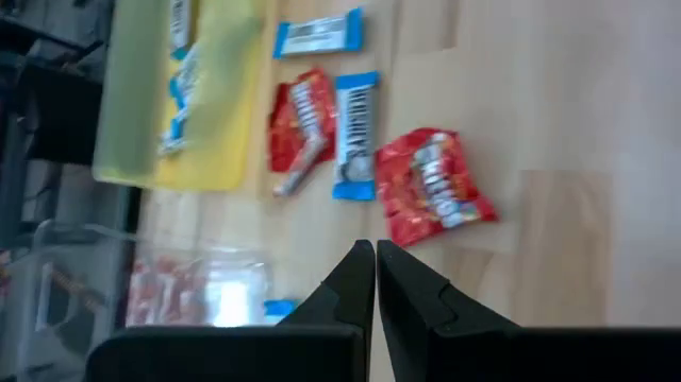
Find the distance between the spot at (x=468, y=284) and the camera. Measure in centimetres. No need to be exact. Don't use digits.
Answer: twenty-one centimetres
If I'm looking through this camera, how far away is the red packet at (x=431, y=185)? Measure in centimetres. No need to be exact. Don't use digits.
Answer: twenty-one centimetres
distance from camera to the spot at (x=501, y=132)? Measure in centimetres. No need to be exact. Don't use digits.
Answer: twenty centimetres
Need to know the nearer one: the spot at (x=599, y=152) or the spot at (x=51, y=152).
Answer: the spot at (x=599, y=152)
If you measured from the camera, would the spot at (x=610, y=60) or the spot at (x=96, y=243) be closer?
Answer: the spot at (x=610, y=60)
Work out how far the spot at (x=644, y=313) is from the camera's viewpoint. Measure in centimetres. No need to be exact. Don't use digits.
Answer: sixteen centimetres
